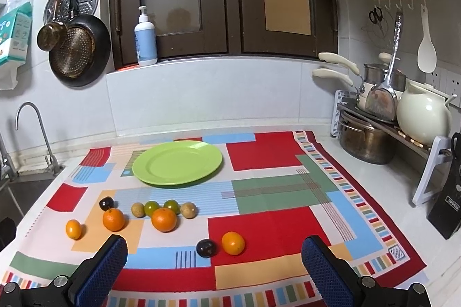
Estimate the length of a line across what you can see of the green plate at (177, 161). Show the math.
Real size ≈ 21.8 cm
Opposite edges: (132, 169), (222, 156)
Size in the image = √((222 - 132)² + (169 - 156)²) = 91 px
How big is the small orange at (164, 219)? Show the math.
Real size ≈ 3.9 cm
Opposite edges: (164, 207), (164, 232)
Size in the image = 232 - 207 = 25 px
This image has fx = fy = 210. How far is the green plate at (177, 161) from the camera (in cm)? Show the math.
Distance = focal length × real size / size in the image = 210 × 21.8 / 91 = 50.3 cm
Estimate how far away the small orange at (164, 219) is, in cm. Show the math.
Distance = focal length × real size / size in the image = 210 × 3.9 / 25 = 32.8 cm
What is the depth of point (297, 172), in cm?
46.7
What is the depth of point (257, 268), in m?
0.264
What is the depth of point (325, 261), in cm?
7.9
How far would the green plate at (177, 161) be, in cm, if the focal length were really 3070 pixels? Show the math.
Distance = focal length × real size / size in the image = 3070 × 21.8 / 91 = 735.5 cm
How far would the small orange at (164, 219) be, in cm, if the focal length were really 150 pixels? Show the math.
Distance = focal length × real size / size in the image = 150 × 3.9 / 25 = 23.4 cm
